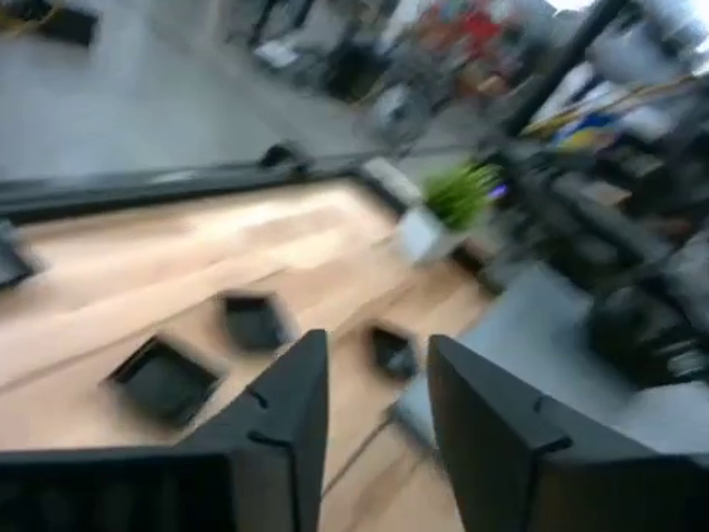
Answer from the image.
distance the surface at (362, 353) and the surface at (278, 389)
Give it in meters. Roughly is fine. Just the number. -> 0.40
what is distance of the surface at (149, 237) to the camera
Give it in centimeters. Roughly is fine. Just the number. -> 43
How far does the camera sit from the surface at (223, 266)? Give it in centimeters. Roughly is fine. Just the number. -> 46
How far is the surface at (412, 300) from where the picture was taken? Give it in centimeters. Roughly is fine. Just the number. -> 61
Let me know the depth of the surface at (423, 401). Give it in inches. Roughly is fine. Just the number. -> 9
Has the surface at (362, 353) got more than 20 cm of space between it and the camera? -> Yep.
